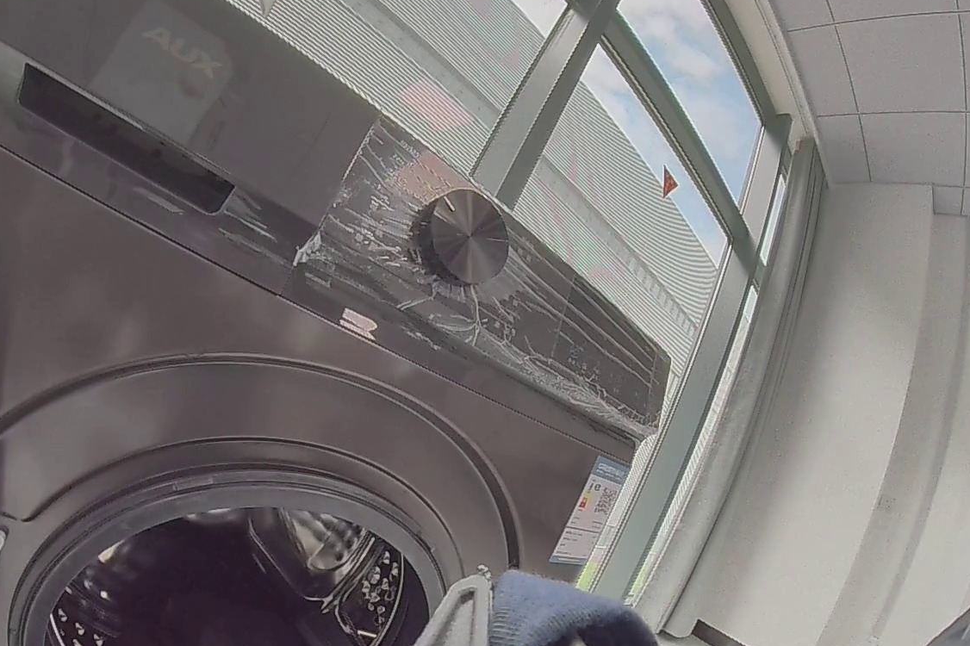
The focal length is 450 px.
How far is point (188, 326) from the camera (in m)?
0.196
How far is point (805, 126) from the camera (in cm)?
211.1
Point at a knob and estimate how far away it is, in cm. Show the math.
Pixel: (465, 229)
Opposite edges: (445, 193), (490, 278)
Size in the image = √((490 − 445)² + (278 − 193)²) = 96 px
True size ≈ 5.9 cm
Distance from the camera = focal length × true size / size in the image = 450 × 5.9 / 96 = 27.7 cm
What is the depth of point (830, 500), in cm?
185.7
